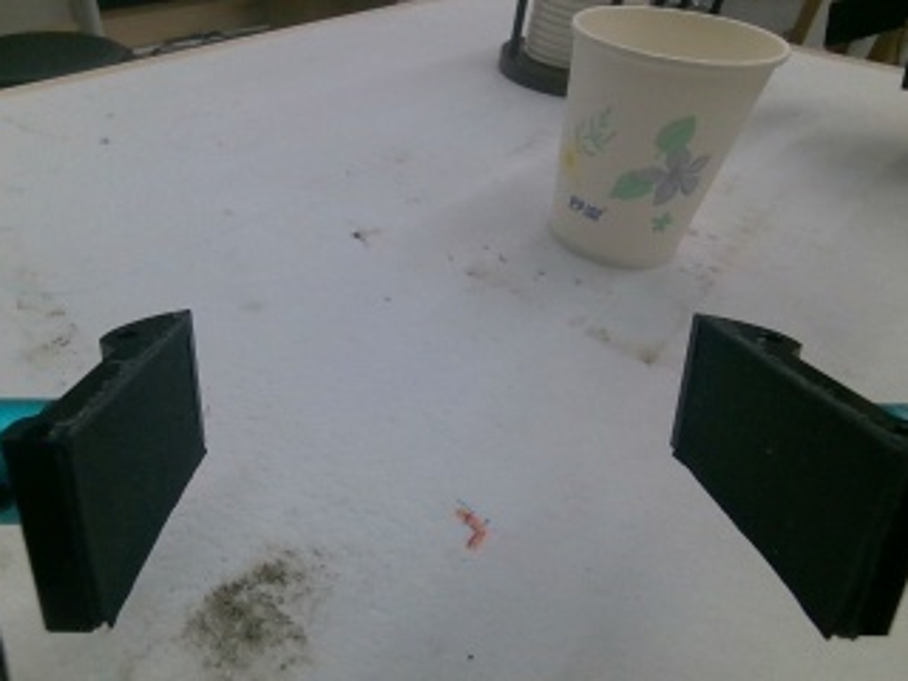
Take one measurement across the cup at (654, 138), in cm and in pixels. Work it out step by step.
Real size ~ 5.8 cm
Edges: (562, 128), (731, 147)
Size in the image = sqrt((731 - 562)**2 + (147 - 128)**2) = 170 px
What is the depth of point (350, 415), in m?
0.18
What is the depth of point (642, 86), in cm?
19.8
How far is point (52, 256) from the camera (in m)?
0.23
